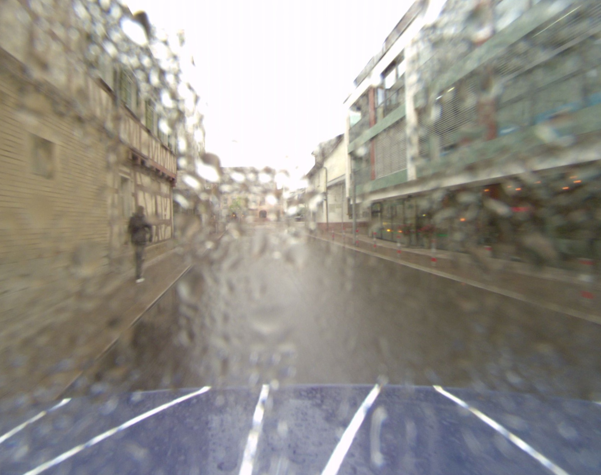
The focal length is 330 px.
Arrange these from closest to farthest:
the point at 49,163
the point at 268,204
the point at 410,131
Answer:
the point at 49,163, the point at 410,131, the point at 268,204

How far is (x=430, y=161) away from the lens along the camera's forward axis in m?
13.2

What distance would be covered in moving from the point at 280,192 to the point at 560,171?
66.8 m

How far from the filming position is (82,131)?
6.08 metres

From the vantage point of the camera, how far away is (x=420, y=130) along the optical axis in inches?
540

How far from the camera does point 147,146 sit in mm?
10577

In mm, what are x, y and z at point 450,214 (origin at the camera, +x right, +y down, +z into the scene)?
(6002, -985, 14289)

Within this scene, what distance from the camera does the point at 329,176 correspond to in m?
28.1

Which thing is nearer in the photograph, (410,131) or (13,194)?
(13,194)

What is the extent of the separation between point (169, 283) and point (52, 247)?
9.80ft

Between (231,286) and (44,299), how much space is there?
149 inches

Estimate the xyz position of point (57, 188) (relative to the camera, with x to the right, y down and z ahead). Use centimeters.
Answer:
(-431, -87, 544)

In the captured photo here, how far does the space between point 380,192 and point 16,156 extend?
628 inches

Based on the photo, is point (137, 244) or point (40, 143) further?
point (137, 244)

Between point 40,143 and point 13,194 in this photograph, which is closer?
point 13,194

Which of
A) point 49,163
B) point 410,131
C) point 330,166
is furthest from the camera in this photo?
point 330,166

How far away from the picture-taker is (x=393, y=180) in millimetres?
15820

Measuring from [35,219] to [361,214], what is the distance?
25375 mm

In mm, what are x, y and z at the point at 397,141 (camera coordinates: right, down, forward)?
(4317, -4413, 15542)

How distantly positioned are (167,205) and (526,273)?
12838 millimetres

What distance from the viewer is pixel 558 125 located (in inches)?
305

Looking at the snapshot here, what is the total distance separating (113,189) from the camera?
822 centimetres

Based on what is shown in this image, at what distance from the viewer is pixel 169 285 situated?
7.65 metres
